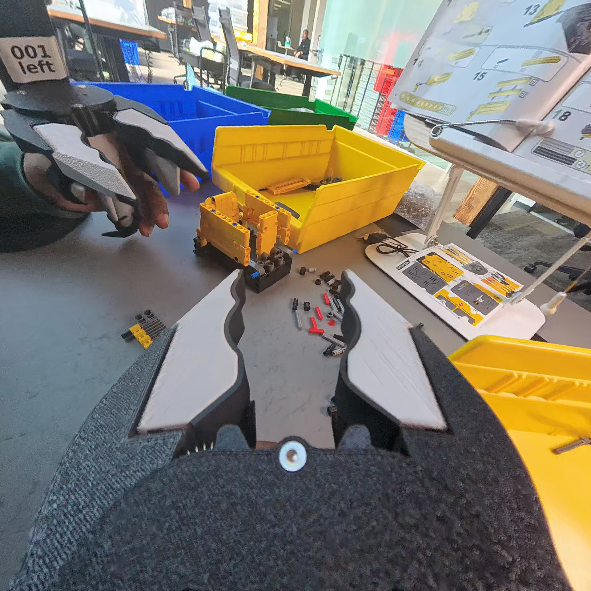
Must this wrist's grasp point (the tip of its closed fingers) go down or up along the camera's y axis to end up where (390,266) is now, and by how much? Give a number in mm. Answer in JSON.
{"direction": "up", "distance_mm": 29}

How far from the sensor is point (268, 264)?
0.911 ft

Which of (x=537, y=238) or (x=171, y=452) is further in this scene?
(x=537, y=238)

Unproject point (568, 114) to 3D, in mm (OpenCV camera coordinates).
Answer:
(233, -155, 211)

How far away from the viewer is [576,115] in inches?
8.22

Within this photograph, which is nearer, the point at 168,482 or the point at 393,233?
the point at 168,482

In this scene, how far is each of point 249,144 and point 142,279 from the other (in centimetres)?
28.3

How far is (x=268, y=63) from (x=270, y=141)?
345.6 centimetres

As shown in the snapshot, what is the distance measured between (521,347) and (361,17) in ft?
20.318

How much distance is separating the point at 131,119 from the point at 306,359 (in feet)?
0.842

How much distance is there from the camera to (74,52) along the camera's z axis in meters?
2.112

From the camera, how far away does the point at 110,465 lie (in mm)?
53

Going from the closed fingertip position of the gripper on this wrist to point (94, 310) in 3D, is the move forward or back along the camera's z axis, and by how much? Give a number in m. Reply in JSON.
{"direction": "forward", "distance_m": 0.080}

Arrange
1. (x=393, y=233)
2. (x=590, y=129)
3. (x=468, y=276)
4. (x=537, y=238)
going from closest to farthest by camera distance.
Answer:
(x=590, y=129), (x=468, y=276), (x=393, y=233), (x=537, y=238)

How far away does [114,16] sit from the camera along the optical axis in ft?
6.008

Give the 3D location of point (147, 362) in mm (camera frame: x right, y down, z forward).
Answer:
(-46, 21, 77)

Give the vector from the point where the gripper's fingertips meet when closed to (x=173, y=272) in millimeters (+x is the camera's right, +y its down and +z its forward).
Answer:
(-140, -12, 132)

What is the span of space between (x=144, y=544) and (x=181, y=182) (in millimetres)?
286

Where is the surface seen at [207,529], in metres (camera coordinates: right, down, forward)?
(-0.015, 0.040, 0.042)

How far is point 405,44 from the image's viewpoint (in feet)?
12.083

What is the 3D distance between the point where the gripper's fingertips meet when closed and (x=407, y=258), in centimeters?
29.0

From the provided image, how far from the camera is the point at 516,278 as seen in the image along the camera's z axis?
0.414 meters

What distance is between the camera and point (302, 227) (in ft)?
0.981

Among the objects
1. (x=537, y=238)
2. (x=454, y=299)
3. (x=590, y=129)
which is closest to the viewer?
(x=590, y=129)

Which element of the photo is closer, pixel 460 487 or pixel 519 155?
pixel 460 487

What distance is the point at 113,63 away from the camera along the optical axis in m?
2.026

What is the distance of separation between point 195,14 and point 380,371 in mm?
4897
